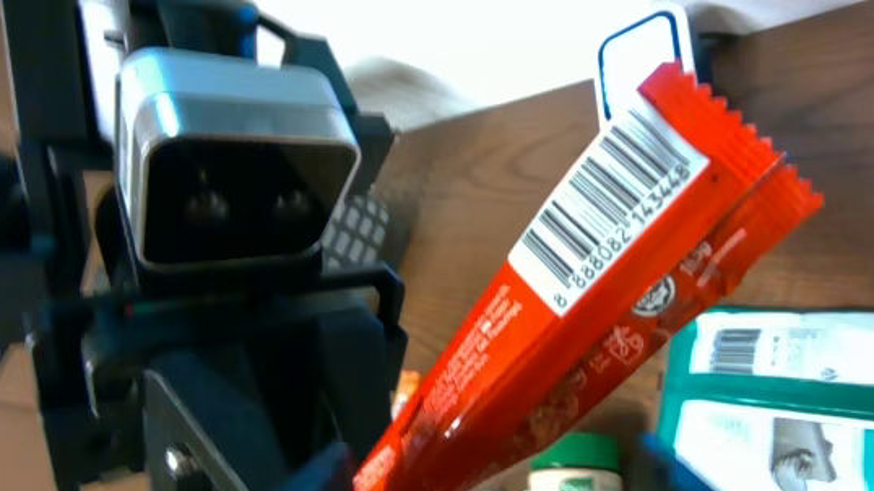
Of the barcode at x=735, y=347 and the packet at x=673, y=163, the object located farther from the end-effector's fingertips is the barcode.
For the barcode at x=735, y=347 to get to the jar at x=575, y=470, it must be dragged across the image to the left.
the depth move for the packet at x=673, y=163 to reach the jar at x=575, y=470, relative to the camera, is farther
